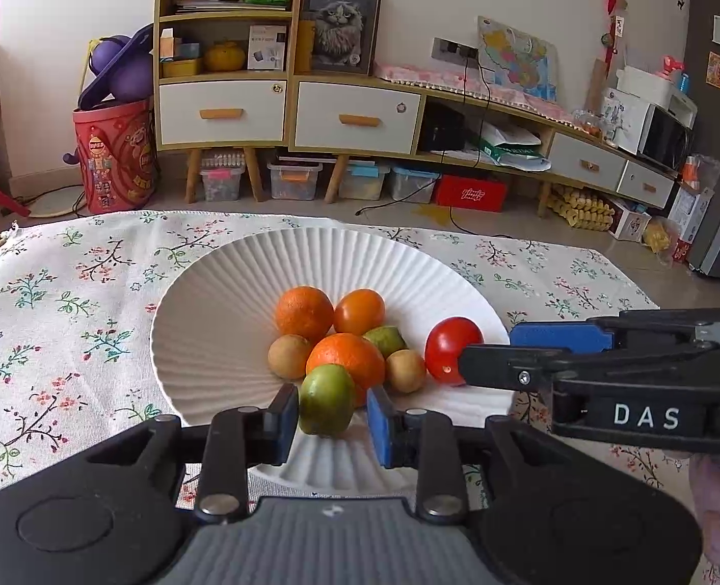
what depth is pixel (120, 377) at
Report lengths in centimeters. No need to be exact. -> 20 centimeters
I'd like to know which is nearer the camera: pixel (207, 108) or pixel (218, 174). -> pixel (207, 108)
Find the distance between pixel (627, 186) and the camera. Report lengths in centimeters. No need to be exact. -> 137 centimeters
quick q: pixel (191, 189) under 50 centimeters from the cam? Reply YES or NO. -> NO
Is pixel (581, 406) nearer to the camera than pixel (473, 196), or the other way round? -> pixel (581, 406)
